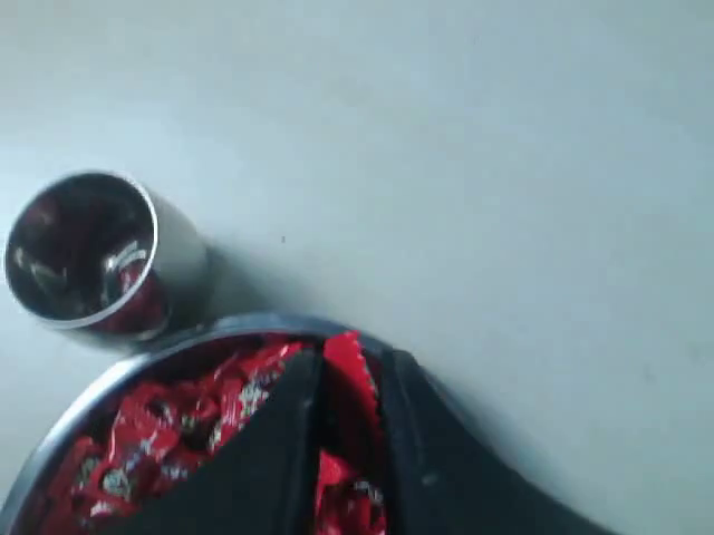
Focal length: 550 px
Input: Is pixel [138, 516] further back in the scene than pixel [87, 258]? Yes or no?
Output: no
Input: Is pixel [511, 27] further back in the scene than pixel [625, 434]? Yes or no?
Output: yes
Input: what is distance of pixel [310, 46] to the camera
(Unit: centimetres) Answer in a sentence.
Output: Relative to the camera, pixel [310, 46] sits at a depth of 35 centimeters.
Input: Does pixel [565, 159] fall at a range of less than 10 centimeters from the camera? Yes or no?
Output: no
